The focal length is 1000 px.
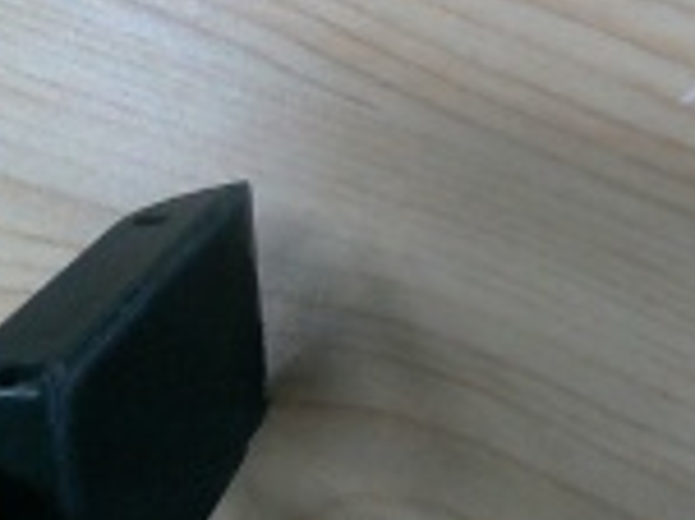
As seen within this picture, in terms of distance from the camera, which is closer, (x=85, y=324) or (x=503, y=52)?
(x=85, y=324)

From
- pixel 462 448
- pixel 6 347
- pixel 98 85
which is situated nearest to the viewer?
pixel 6 347

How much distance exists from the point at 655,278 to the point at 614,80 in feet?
0.086

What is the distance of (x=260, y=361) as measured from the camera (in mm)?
106

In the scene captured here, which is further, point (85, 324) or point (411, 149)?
point (411, 149)

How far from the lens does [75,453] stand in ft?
0.216

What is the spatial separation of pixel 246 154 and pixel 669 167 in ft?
0.161

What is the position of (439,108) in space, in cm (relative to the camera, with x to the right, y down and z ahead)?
(1.1, -1.8, 11.9)

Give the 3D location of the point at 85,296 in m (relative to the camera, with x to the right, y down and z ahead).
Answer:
(-0.018, 0.002, 0.074)

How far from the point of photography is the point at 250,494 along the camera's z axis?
0.103m

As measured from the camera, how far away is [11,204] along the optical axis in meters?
0.123

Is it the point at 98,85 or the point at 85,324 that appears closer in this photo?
the point at 85,324

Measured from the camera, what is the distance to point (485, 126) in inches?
4.58

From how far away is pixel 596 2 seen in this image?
0.121m

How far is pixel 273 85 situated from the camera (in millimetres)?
124

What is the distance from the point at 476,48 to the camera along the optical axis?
12.1 centimetres

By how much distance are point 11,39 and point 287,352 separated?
0.057 meters

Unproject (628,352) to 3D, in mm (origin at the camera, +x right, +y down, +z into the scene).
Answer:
(29, 10, 102)

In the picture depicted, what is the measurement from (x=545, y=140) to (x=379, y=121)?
2.0cm

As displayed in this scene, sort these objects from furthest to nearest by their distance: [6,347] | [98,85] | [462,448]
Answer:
[98,85] → [462,448] → [6,347]

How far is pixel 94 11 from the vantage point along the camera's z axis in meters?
0.134

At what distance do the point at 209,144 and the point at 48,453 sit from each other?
62 mm

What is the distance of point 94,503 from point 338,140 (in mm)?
61
